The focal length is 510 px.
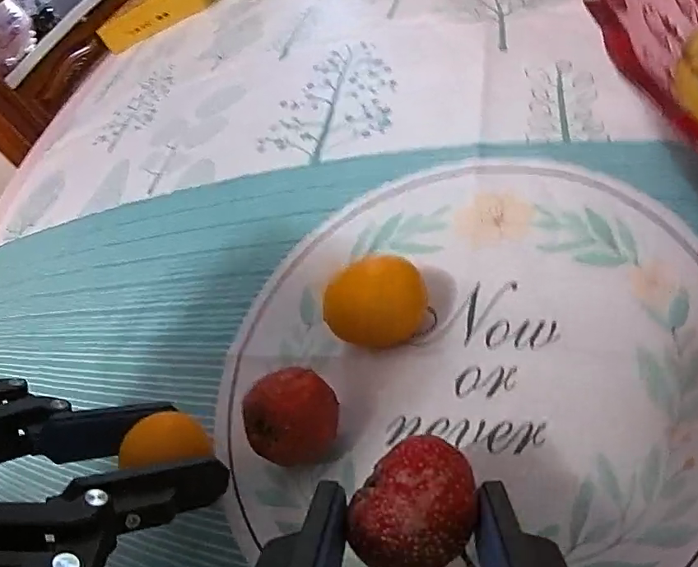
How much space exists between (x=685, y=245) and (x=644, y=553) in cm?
11.5

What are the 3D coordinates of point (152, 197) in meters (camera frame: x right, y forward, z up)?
(-0.131, 0.315, 0.060)

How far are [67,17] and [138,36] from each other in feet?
3.338

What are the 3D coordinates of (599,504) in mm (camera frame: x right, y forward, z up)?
(74, 125, -64)

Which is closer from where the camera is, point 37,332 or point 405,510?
point 405,510

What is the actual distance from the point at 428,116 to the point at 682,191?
0.435 ft

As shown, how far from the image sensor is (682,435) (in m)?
0.125

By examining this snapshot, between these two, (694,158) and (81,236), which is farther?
(81,236)

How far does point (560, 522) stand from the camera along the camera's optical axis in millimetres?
127

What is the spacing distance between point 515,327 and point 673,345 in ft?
0.186

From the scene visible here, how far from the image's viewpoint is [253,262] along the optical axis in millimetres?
239

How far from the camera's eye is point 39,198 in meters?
0.428

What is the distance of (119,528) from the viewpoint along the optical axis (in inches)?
4.64

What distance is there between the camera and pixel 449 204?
0.697 feet

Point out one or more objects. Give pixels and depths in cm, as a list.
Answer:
- yellow box (164,7): 55.6 cm
- speckled red apple (411,504): 9.7 cm

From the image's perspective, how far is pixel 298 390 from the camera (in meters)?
0.153

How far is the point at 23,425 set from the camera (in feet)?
0.485
